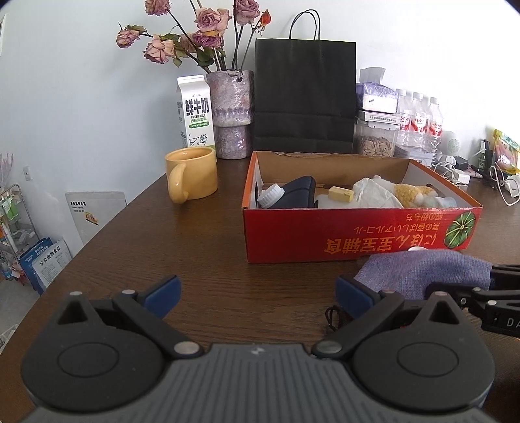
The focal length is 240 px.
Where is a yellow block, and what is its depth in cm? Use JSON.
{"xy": [338, 194], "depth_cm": 31.4}
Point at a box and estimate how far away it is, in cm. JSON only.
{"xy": [282, 235], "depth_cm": 25.3}
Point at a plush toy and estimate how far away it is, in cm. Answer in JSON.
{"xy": [410, 196], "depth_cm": 30.0}
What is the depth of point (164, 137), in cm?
75.2
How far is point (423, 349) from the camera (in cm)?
4.8
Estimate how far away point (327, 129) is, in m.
0.57
